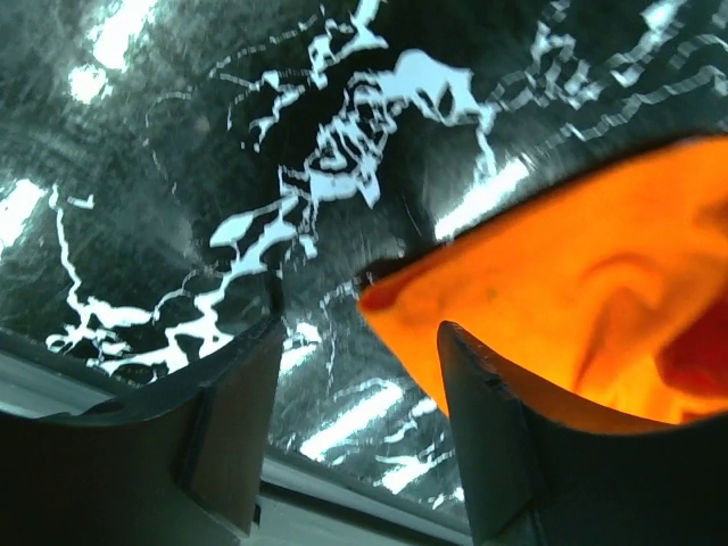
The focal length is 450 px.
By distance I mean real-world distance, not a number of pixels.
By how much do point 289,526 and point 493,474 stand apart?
206 mm

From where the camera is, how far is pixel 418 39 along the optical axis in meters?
0.10

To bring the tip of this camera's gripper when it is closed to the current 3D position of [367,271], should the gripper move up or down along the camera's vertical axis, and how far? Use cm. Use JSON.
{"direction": "up", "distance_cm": 2.1}

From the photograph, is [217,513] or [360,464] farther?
[360,464]

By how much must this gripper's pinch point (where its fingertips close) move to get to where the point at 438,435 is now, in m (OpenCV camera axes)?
(0.036, 0.055, 0.060)

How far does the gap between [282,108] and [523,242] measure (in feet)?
0.27

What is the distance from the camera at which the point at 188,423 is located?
0.237ft

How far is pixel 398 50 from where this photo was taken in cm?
10.4

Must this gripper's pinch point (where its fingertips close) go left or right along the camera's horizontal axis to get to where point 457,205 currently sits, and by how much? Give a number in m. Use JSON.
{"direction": "right", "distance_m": 0.029}

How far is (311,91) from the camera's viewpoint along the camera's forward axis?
10.8 centimetres

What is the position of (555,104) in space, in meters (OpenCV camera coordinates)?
(0.050, -0.045, 0.115)

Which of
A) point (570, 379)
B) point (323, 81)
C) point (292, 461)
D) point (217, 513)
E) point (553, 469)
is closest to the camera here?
point (553, 469)

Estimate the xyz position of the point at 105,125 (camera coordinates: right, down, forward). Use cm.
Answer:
(-6.5, -3.8, 10.9)

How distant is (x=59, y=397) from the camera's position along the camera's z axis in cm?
17.0

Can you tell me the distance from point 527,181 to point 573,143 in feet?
0.05

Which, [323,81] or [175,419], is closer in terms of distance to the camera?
[175,419]

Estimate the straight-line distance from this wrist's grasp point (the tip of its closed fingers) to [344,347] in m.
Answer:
0.02

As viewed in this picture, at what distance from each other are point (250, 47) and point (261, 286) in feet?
0.23

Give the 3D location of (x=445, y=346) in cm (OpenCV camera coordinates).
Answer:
(2.6, 2.2, 14.3)

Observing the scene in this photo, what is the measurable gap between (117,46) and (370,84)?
5.8cm

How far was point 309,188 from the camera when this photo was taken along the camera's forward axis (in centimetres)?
12.4

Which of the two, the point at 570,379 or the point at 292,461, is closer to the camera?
the point at 570,379

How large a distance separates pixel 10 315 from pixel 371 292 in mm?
118

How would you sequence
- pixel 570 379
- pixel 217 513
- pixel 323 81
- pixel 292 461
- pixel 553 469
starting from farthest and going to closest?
pixel 292 461, pixel 570 379, pixel 323 81, pixel 217 513, pixel 553 469

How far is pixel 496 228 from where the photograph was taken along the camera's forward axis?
0.451ft

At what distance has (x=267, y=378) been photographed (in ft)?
0.42

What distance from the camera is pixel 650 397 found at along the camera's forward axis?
174 mm
